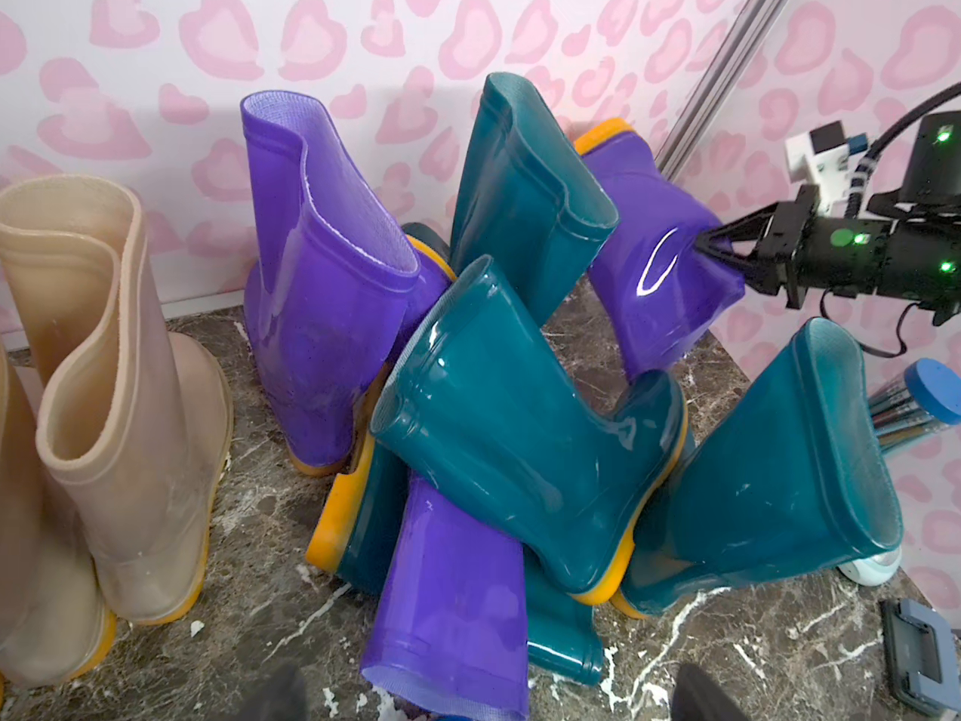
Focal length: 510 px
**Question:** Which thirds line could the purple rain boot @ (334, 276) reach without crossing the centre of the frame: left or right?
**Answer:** left

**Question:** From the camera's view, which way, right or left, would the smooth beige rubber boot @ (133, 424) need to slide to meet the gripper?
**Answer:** right

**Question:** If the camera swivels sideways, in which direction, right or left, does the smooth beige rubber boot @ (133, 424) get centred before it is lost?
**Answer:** left

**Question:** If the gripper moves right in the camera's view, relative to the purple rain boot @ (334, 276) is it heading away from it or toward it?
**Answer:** away from it

